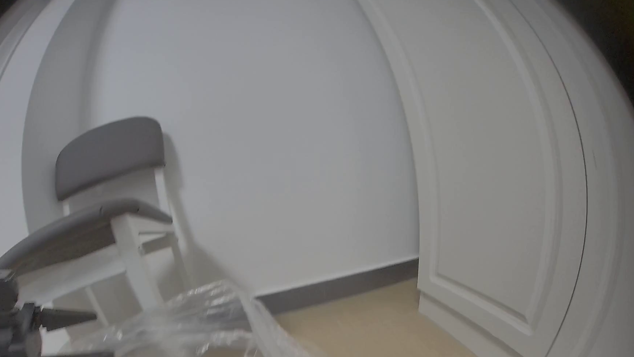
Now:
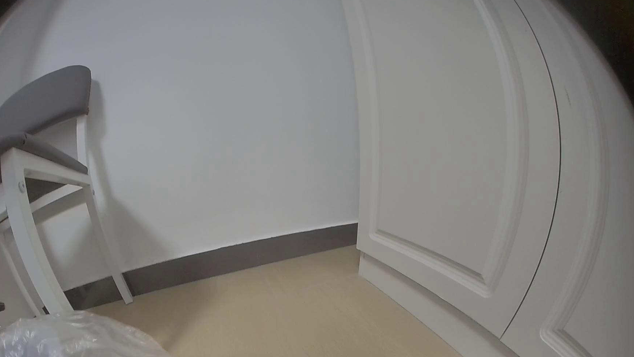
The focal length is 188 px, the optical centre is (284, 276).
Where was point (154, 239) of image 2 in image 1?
[233, 279]
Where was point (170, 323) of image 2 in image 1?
[253, 356]
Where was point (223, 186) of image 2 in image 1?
[295, 234]
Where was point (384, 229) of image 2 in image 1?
[443, 273]
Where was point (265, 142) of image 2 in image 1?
[331, 192]
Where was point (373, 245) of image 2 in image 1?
[432, 286]
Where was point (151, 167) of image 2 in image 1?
[231, 217]
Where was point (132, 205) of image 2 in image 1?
[214, 249]
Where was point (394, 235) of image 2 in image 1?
[452, 280]
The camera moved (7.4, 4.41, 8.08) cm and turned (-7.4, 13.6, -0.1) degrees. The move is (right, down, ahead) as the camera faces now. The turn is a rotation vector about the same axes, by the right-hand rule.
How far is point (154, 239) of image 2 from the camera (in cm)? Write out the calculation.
Match in image 1: (233, 279)
Lens distortion: too large to triangulate
Depth ≈ 50.6 cm
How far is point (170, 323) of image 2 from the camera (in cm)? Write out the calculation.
Match in image 1: (253, 356)
Lens distortion: too large to triangulate
Depth ≈ 42.6 cm
